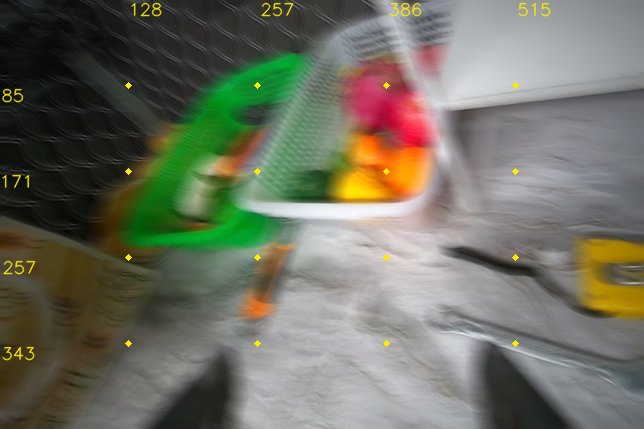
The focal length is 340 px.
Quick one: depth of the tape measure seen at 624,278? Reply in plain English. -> Approximately 27.4 cm.
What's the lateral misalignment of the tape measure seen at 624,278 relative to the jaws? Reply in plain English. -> Something like 21.6 cm to the right.
